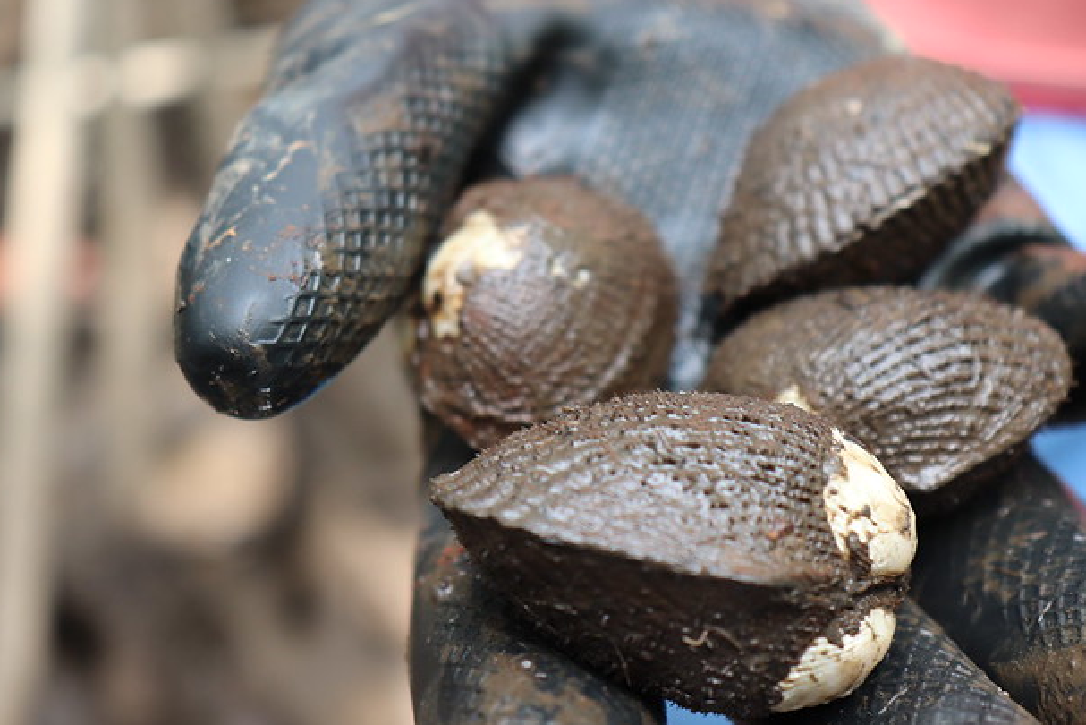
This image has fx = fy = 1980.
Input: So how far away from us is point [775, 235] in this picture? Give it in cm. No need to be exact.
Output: 25
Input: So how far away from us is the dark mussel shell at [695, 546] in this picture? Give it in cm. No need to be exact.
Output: 20
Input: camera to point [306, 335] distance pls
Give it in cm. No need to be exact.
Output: 22
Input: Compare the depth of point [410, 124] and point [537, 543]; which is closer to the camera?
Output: point [537, 543]
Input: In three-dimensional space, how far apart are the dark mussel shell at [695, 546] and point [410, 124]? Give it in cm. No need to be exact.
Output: 7
